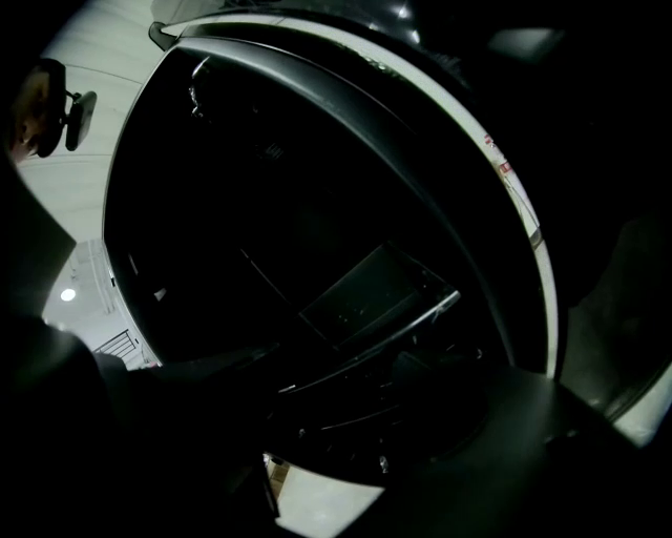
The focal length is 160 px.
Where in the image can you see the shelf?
(368,348)

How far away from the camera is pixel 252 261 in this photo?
1.296 feet
